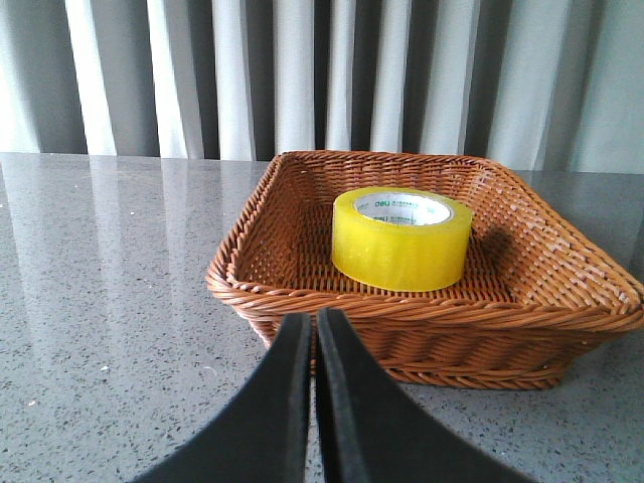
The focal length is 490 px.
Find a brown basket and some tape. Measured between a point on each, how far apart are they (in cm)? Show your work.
Brown basket: at (550, 317), depth: about 24.5 cm
Tape: at (400, 238), depth: about 35.9 cm
Gap in the image plane: about 6.5 cm
Depth gap = 35.9 - 24.5 = 11.4 cm
Distance = sqrt(gap in the image plane^2 + depth gap^2) = sqrt(6.5^2 + 11.4^2) = 13.1 cm
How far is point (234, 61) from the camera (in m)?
0.72
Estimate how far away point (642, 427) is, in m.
0.27
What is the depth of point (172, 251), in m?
0.46
